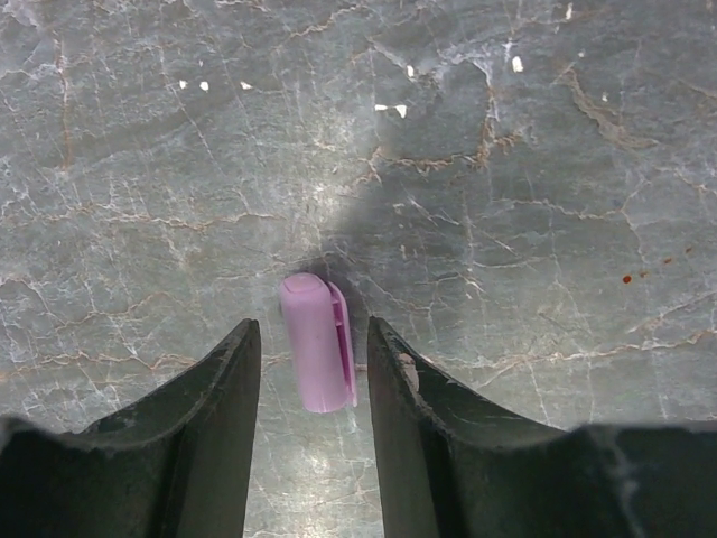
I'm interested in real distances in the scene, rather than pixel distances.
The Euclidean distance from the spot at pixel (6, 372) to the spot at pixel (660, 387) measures twenty-five centimetres.
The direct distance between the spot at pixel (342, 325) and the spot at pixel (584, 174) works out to eight centimetres.
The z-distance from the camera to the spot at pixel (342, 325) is fifteen centimetres.
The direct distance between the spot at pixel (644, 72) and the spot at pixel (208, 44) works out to twelve centimetres.
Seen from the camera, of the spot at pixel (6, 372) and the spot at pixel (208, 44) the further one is the spot at pixel (6, 372).
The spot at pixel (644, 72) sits twelve centimetres from the camera.
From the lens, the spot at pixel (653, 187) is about thirteen centimetres away.
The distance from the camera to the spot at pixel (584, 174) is thirteen centimetres.
